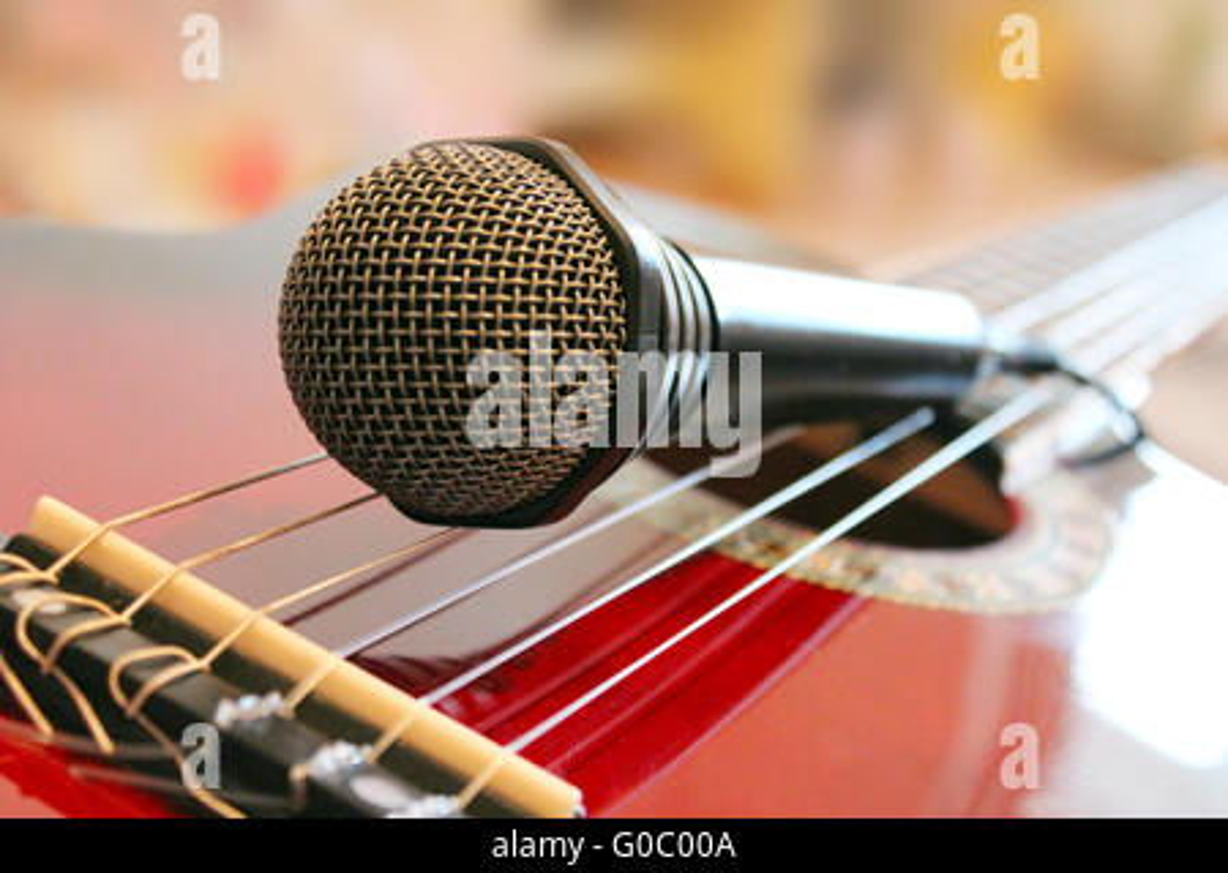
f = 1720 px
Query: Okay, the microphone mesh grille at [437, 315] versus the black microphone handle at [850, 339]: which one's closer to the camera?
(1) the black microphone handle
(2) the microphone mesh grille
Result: 2
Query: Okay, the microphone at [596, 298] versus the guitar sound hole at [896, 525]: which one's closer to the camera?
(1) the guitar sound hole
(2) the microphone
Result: 2
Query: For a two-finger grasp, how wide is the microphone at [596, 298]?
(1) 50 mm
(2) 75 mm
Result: 1
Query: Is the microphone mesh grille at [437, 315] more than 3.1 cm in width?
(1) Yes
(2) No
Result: 1
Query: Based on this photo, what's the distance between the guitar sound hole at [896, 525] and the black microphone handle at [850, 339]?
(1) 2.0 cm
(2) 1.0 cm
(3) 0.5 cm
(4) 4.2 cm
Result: 4
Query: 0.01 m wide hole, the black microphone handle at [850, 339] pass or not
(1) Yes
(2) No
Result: 2
